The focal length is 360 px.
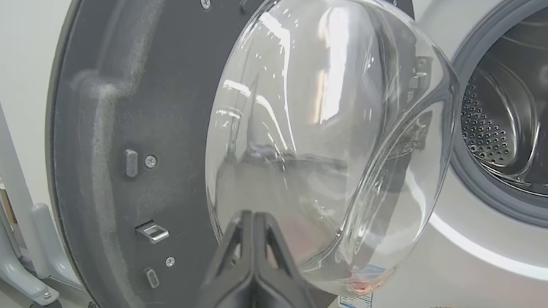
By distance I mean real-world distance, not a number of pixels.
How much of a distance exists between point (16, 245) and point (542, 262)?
107.2 cm

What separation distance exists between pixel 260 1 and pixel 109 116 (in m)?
0.130

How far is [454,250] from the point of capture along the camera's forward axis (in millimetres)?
576

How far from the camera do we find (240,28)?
242 mm

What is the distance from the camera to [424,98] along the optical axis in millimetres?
324

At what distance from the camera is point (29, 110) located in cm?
72.7

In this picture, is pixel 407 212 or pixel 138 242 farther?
pixel 407 212

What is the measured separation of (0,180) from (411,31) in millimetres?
902

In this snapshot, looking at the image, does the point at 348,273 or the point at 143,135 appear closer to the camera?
the point at 143,135

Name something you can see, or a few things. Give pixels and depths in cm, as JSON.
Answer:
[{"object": "door", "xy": [120, 125], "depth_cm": 19.4}]

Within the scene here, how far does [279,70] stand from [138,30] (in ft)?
0.321

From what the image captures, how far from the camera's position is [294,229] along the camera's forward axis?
26.0 centimetres

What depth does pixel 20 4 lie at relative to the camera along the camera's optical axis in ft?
2.114

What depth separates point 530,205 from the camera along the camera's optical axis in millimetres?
518

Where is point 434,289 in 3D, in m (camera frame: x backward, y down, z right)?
(-0.620, 0.232, 0.276)

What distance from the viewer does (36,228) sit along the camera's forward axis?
2.617 ft

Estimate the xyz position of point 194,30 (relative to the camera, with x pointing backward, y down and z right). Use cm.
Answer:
(-21.5, -7.4, -4.8)
